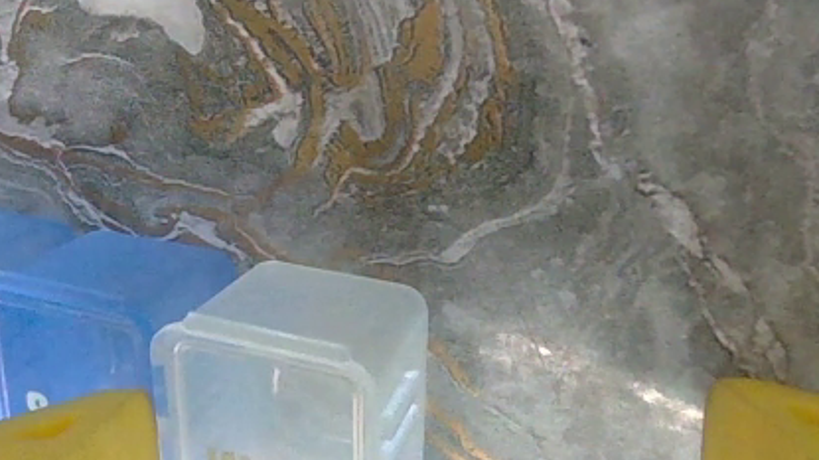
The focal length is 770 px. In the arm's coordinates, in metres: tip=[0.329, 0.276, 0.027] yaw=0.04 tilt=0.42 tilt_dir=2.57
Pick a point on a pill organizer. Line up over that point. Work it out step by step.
Pill organizer: at (291, 380)
Spot straight below the gripper: (431, 421)
Offset right in the image ≈ -0.013 m
Offset up in the image ≈ 0.010 m
Image right, in the arm's axes = (cos(yaw), sin(yaw)) = (cos(0.04), sin(0.04)) = (0.999, 0.040)
Image up, in the arm's axes = (-sin(yaw), cos(yaw)) = (-0.040, 0.999)
Move = offset right · image right + offset up · image up = -0.013 · (0.999, 0.040) + 0.010 · (-0.040, 0.999) = (-0.013, 0.009) m
New position = tip + move = (0.329, 0.276) + (-0.013, 0.009) = (0.316, 0.285) m
Distance to move = √((-0.013)² + 0.009²) = 0.016 m
Lined up before the move (within 0.02 m)? 0.016 < 0.02, so yes
